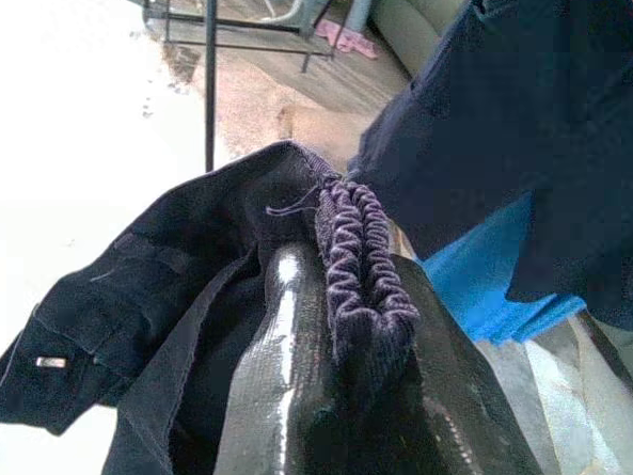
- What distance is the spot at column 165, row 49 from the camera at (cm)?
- 117.0 centimeters.
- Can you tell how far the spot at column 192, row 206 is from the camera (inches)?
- 5.5 inches.
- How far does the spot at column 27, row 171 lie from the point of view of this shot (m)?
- 0.838 meters.
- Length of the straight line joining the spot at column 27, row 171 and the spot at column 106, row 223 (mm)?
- 191 millimeters.
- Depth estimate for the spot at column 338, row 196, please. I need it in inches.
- 3.3 inches.
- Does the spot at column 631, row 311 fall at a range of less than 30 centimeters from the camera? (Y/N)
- N.
